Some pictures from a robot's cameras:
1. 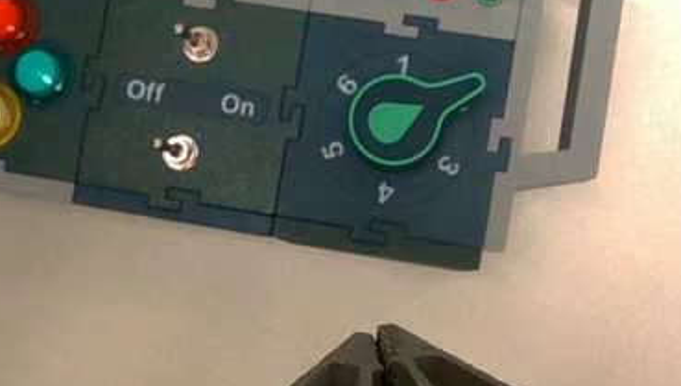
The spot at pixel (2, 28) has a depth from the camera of 37.9 cm.
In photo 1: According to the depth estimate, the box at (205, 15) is 38.2 cm from the camera.
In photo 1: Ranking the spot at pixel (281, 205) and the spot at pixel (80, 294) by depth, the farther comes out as the spot at pixel (80, 294).
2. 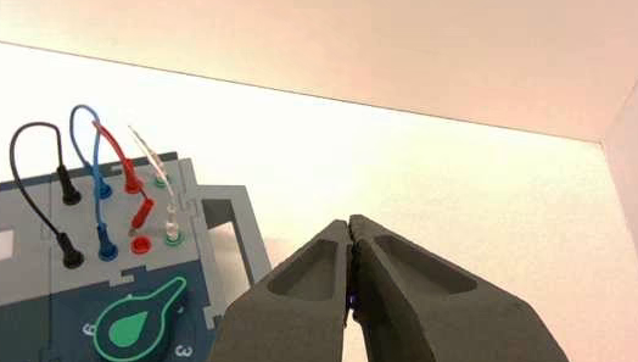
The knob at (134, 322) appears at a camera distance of 31.2 cm.
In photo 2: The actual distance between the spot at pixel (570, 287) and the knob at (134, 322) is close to 37.5 cm.
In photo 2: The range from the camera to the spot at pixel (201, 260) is 36.6 cm.
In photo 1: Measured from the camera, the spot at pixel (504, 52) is 37.0 cm away.
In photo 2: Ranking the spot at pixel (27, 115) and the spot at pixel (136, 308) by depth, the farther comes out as the spot at pixel (27, 115).
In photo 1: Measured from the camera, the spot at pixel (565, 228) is 44.4 cm away.
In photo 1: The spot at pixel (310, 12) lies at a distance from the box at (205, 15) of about 5.1 cm.
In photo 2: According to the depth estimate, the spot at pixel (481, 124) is 60.3 cm from the camera.
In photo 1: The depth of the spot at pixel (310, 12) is 37.9 cm.
